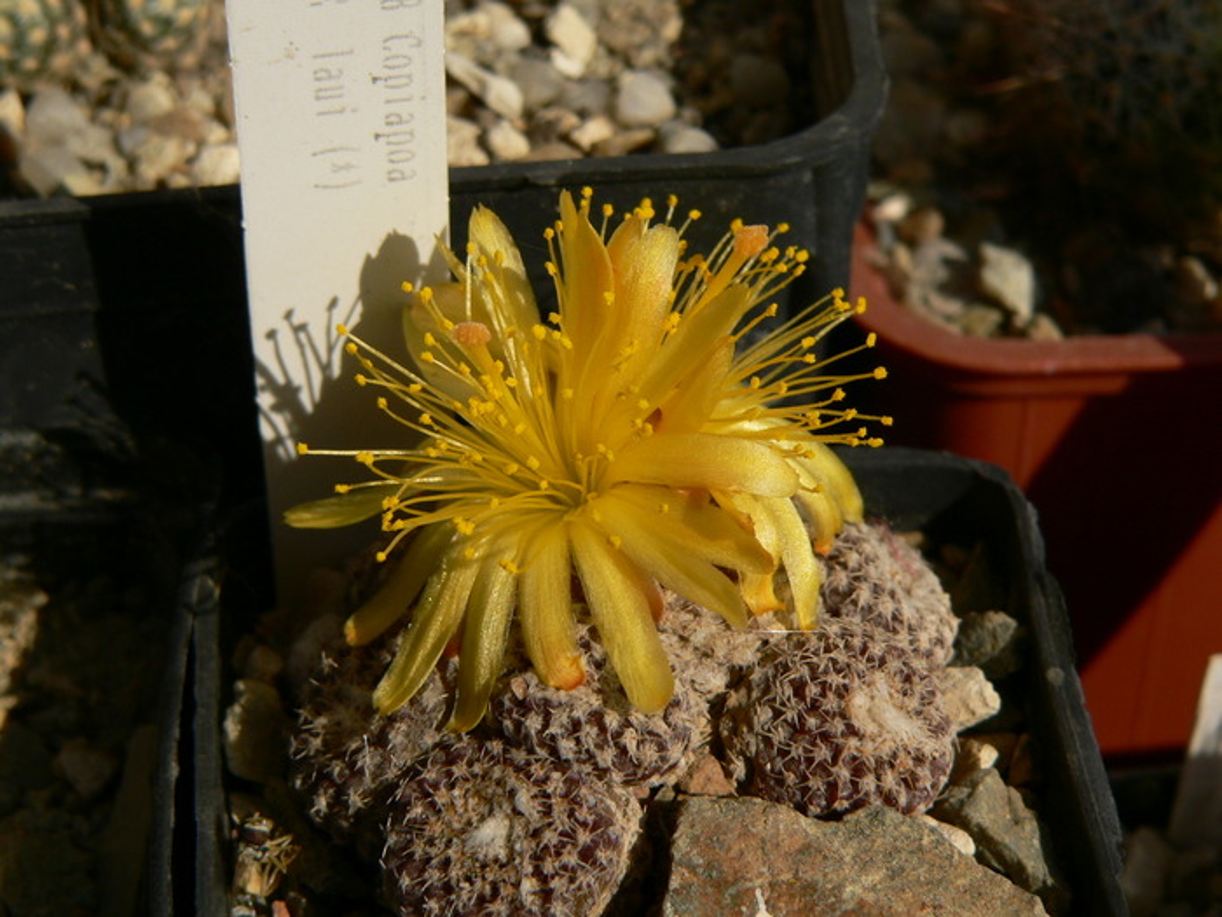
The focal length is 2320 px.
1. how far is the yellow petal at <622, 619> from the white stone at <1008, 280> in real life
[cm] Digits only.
7.1
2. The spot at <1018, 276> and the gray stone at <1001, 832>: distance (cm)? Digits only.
6.5
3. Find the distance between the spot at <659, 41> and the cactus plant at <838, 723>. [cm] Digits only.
7.6
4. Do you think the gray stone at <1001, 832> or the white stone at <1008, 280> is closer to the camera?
gray stone
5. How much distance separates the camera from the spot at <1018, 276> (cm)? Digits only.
19.5
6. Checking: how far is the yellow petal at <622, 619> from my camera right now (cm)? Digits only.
13.6
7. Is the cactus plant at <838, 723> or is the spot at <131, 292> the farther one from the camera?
spot at <131, 292>
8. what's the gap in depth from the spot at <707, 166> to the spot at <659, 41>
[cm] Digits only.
3.4
